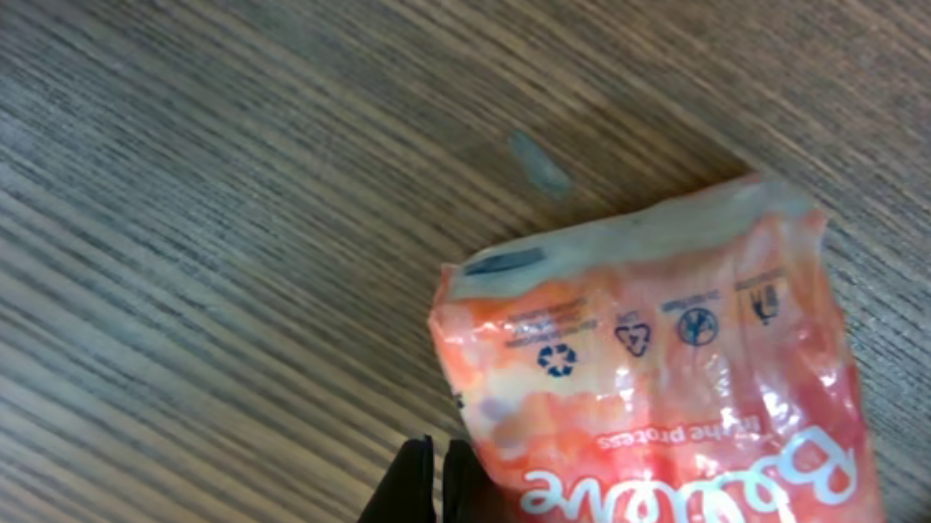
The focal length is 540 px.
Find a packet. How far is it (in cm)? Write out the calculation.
Position in the image: (638, 329)
Edges: (473, 441), (854, 364)
Apparent span = sqrt((854 - 473)^2 + (441 - 364)^2) = 389 px
True span: about 5.1 cm
Distance = focal length * true span / apparent span = 540 * 5.1 / 389 = 7.1 cm
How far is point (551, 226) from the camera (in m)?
0.090
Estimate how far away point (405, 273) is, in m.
0.097
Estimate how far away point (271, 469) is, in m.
0.118
